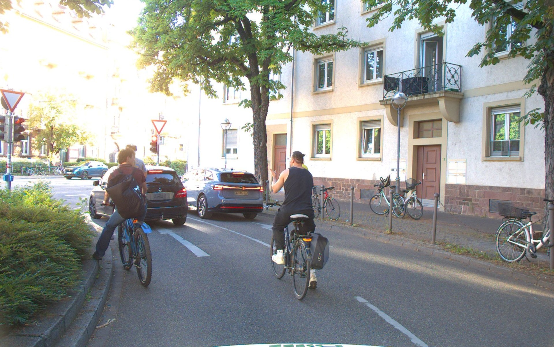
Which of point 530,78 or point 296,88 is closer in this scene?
point 530,78

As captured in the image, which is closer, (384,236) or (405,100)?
(384,236)

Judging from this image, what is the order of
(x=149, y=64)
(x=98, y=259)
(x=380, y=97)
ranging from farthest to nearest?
(x=149, y=64) → (x=380, y=97) → (x=98, y=259)

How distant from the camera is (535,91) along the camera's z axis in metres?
9.72

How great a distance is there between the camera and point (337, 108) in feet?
70.4

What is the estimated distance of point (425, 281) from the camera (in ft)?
22.2

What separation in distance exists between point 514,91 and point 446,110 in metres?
2.24

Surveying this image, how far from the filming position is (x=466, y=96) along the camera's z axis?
52.1 ft

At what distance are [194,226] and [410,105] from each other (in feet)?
33.1

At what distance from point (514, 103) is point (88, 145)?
4487 centimetres

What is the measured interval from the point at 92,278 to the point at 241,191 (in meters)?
8.56

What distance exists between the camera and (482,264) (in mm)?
8116

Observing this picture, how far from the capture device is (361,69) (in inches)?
802

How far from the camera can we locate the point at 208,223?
42.5ft

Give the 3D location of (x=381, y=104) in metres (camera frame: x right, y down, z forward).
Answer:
(3.87, -2.44, 18.06)

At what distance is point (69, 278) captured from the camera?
470 cm

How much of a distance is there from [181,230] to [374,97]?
1137 centimetres

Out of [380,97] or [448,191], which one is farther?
[380,97]

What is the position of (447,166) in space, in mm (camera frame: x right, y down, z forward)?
(5910, -133, 16546)

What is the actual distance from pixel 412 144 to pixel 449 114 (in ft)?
7.62

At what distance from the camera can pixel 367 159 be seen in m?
19.9

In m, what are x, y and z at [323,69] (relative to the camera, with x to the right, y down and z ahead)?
(2.04, -4.71, 22.83)

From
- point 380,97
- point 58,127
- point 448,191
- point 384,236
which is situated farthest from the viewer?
point 58,127
